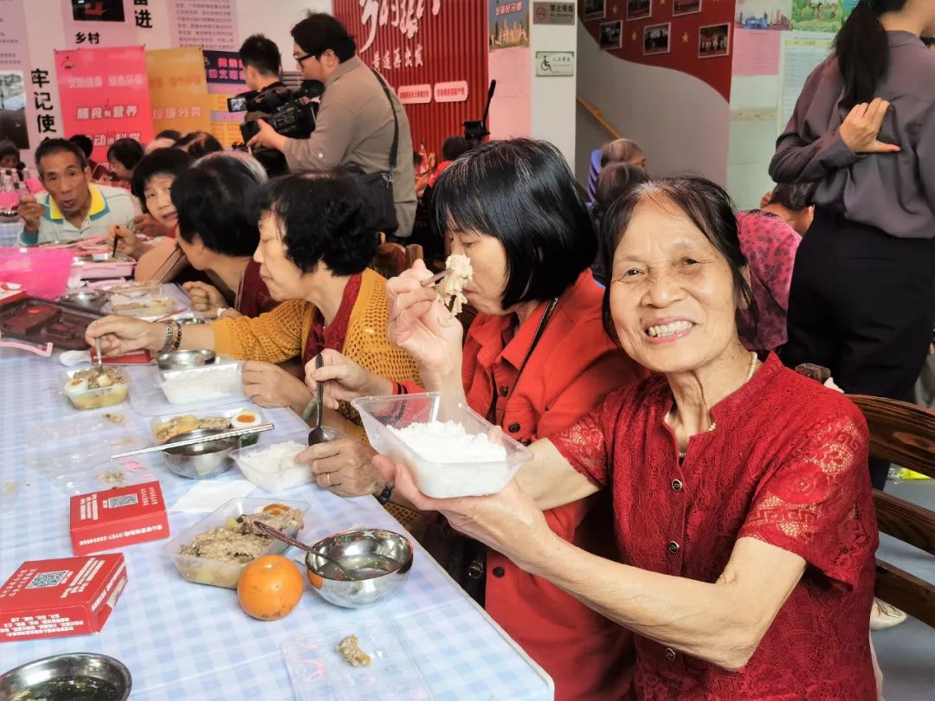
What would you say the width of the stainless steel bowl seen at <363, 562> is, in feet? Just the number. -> 0.4
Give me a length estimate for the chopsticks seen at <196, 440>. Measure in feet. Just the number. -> 0.7
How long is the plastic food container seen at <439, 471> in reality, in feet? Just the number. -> 0.6
